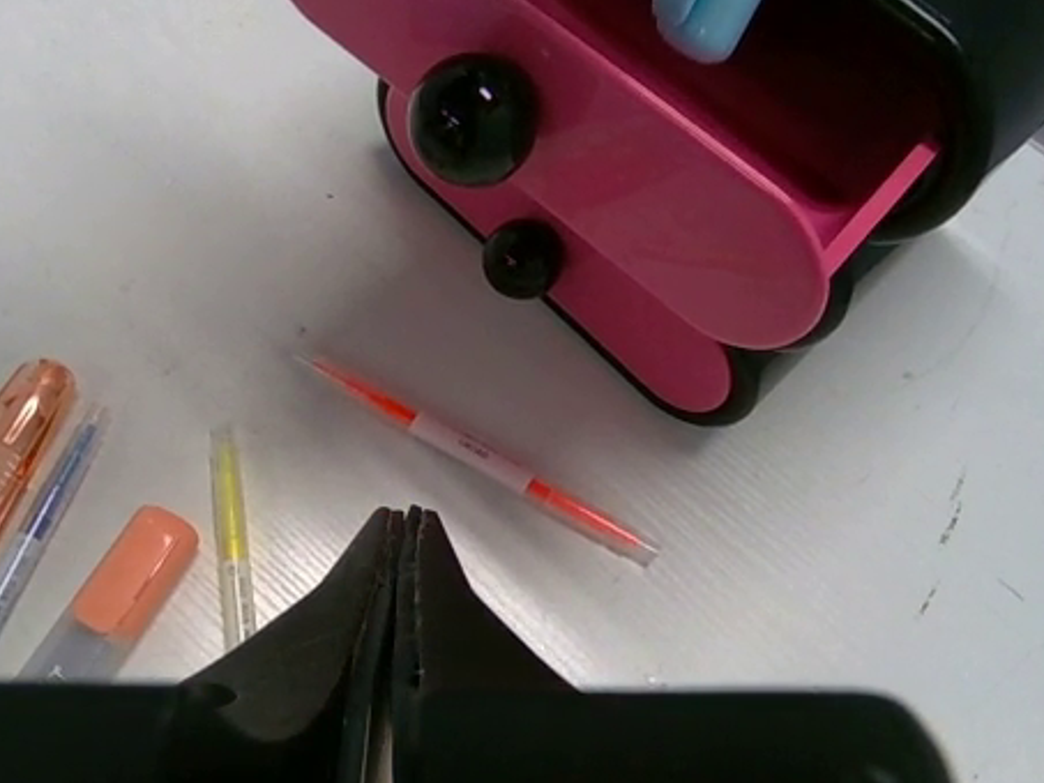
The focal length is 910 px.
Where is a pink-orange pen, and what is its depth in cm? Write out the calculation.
Position in the image: (588, 521)
Endpoints: (308, 357), (653, 558)
Size in the image = sqrt((653 - 308)^2 + (558 - 357)^2) = 399 px
Actual size: about 15.0 cm
Distance from the camera = focal length * actual size / size in the image = 910 * 15.0 / 399 = 34.2 cm
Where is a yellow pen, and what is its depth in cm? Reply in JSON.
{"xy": [229, 517], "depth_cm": 31.2}
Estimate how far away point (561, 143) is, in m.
0.215
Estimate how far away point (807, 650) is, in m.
0.328
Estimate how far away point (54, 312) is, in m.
0.340
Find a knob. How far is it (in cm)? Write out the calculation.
Position in the image: (475, 109)
Endpoints: (472, 56), (472, 185)
Size in the image = 185 - 56 = 129 px
Actual size: about 2.9 cm
Distance from the camera = focal length * actual size / size in the image = 910 * 2.9 / 129 = 20.5 cm
